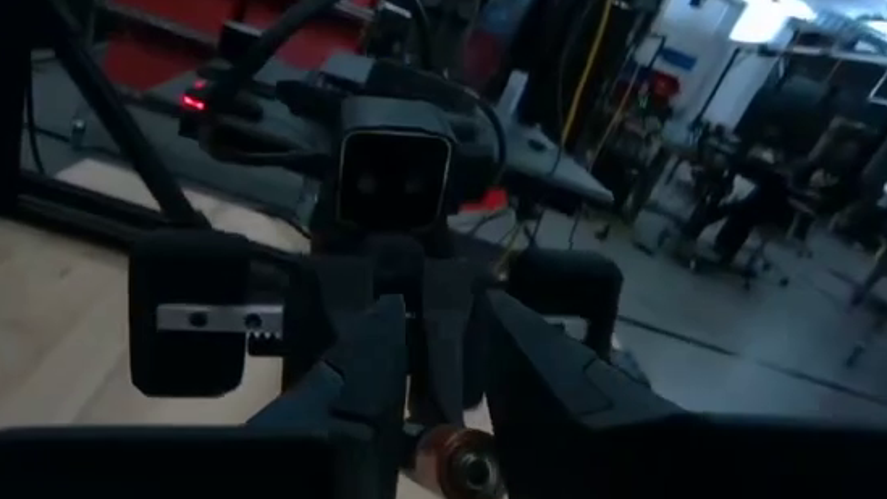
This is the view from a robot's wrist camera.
from the fingertips, is the small copper-coloured battery under 2 centimetres away

No.

